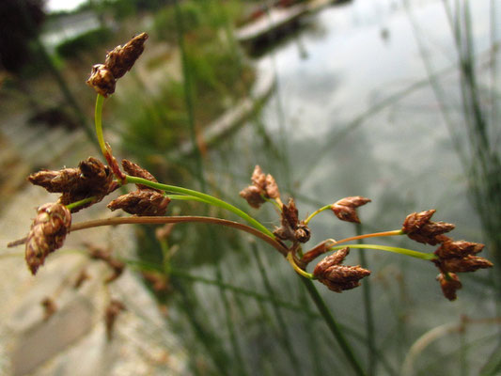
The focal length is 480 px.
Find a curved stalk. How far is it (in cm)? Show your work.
Position in the image: (179, 219)
Opposite edges: (73, 225), (286, 249)
Span in pixels = √((286 - 73)² + (249 - 225)²) = 214 px
True span ≈ 3.4 cm
Distance from the camera = focal length · true span / span in pixels = 480 · 3.4 / 214 = 7.6 cm
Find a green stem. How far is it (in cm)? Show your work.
Position in the image: (202, 197)
Opposite edges: (127, 175), (273, 235)
Span in pixels = √((273 - 127)² + (235 - 175)²) = 158 px
True span ≈ 2.7 cm
Distance from the camera = focal length · true span / span in pixels = 480 · 2.7 / 158 = 8.2 cm
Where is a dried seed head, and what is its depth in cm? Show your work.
Position in the image: (78, 182)
Opposite edges: (30, 181), (115, 181)
Span in pixels = 115 - 30 = 85 px
True span ≈ 1.4 cm
Distance from the camera = focal length · true span / span in pixels = 480 · 1.4 / 85 = 7.9 cm
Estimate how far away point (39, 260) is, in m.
0.068
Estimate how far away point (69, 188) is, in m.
0.078
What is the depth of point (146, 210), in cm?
8.1
